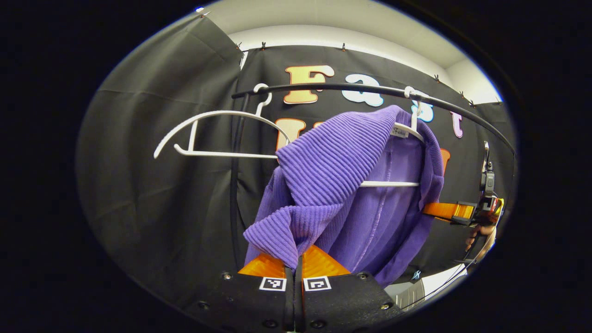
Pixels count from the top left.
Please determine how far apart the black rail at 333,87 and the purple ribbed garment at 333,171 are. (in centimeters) 21.4 centimeters
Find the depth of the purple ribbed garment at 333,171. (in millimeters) 109 millimeters
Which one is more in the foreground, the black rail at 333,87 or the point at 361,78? the black rail at 333,87
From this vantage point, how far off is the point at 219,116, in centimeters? 64.4 centimeters
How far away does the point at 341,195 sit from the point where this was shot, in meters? 0.105 meters
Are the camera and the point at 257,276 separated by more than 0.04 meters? yep
